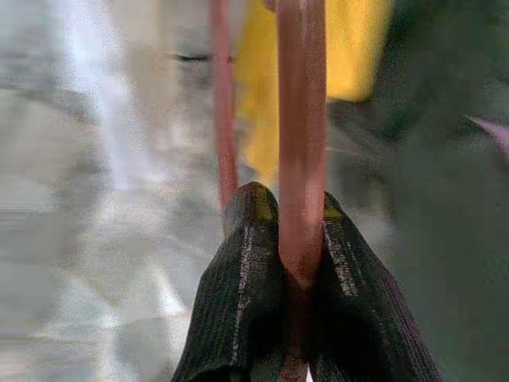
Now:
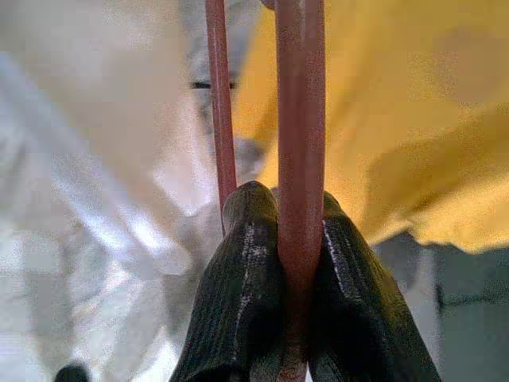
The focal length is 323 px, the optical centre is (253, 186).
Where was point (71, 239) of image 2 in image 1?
[71, 183]
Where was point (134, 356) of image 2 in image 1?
[136, 276]
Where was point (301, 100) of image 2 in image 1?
on the gripper
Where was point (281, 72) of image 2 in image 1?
on the gripper
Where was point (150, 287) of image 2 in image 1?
[147, 217]
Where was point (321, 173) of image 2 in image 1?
on the gripper
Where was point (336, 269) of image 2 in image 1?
on the gripper
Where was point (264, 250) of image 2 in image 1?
on the gripper
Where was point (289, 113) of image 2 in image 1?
on the gripper
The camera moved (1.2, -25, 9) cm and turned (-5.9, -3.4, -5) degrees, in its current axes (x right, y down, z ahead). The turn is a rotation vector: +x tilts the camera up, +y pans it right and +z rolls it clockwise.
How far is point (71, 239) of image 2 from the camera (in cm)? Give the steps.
Same point in image 1: (71, 183)
Lens distortion: small
Without the rotation = (71, 183) rotated by (5.9, 3.4, 5) degrees = (96, 135)
Shift in y = 135 - 239 = -104 px
Pixels from centre = 135 - 186 = -51 px
Depth = (focal length * move down - pixels from centre * move ahead) / shift = (323 * (-25) - (-51) * 9) / (-104) = (-8075 - (-459)) / (-104) = -7616 / (-104) = 73.2 cm
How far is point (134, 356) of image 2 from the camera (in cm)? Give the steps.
Same point in image 1: (136, 276)
Lens distortion: small
Without the rotation = (136, 276) rotated by (5.9, 3.4, 5) degrees = (154, 230)
Shift in y = 230 - 356 = -126 px
Pixels from centre = 230 - 186 = 44 px
Depth = (focal length * move down - pixels from centre * move ahead) / shift = (323 * (-25) - 44 * 9) / (-126) = (-8075 - 396) / (-126) = -8471 / (-126) = 67.2 cm
